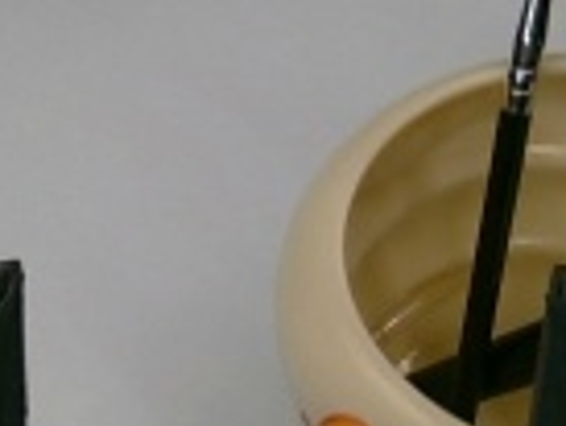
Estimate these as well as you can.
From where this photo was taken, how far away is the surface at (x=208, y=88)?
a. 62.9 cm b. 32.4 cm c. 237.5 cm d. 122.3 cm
b

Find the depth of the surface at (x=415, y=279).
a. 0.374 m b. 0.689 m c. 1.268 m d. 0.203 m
d

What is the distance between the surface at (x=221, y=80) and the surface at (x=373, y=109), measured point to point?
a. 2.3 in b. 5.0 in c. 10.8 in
a

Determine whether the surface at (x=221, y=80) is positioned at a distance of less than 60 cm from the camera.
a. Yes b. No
a

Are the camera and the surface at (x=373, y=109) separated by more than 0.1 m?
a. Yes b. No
a

